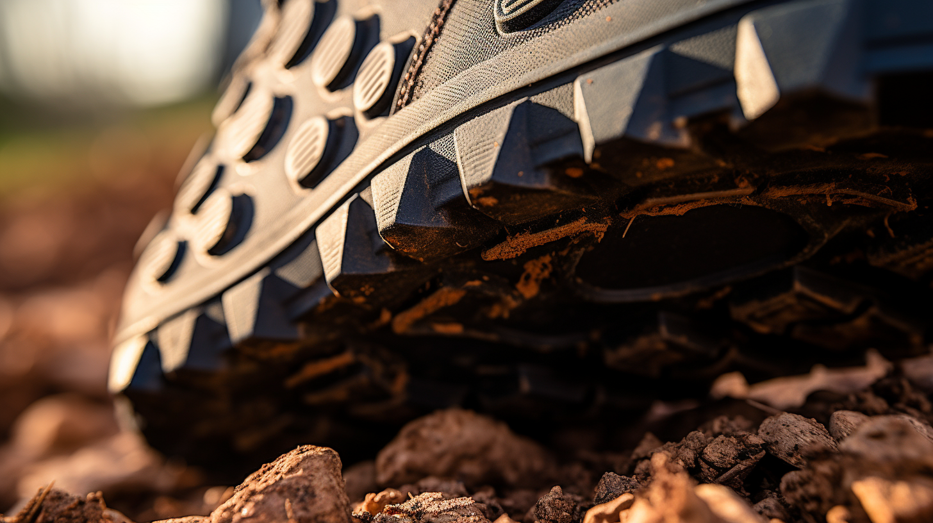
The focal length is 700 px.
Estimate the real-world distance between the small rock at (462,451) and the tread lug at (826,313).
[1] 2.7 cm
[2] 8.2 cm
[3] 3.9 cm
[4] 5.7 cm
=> 4
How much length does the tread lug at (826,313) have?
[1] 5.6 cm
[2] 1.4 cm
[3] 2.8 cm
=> 3
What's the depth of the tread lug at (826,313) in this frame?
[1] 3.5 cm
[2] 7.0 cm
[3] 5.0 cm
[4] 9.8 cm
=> 4
